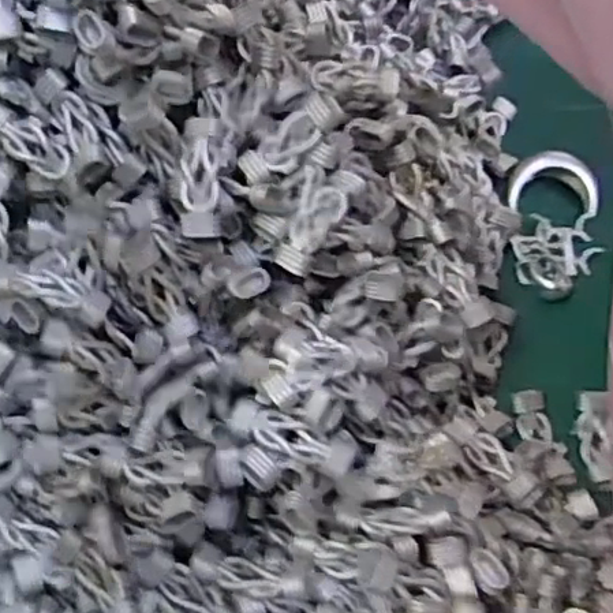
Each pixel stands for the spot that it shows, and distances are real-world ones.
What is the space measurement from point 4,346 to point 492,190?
25.5 centimetres

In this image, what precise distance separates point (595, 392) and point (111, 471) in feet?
0.751

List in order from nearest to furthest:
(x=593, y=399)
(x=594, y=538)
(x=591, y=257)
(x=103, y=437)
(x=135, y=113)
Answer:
(x=135, y=113) → (x=103, y=437) → (x=594, y=538) → (x=593, y=399) → (x=591, y=257)

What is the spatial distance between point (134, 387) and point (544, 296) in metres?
0.218

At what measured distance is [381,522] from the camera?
31.1 cm

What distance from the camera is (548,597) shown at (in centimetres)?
31.1

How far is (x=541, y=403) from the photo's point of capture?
388 millimetres

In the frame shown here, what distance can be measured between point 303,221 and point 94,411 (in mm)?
115

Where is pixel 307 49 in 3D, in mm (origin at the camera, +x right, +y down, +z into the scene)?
(0, -112, 347)

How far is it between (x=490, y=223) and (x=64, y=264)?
0.716 ft

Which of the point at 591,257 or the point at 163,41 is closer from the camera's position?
the point at 163,41

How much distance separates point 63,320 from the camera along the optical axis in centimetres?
29.9

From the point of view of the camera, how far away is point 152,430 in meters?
0.301

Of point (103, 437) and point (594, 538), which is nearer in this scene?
point (103, 437)

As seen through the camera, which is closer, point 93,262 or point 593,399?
point 93,262

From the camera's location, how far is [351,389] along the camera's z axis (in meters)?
0.306

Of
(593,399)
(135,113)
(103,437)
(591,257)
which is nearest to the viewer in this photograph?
(135,113)

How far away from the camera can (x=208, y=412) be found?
30.8 cm

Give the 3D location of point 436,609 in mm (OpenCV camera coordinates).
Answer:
(45, 108, 289)

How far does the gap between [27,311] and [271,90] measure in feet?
0.432

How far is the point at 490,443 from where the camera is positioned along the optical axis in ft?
1.175

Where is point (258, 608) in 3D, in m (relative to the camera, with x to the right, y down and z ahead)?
(-0.018, 0.110, 0.291)

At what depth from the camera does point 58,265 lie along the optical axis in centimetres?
30.5
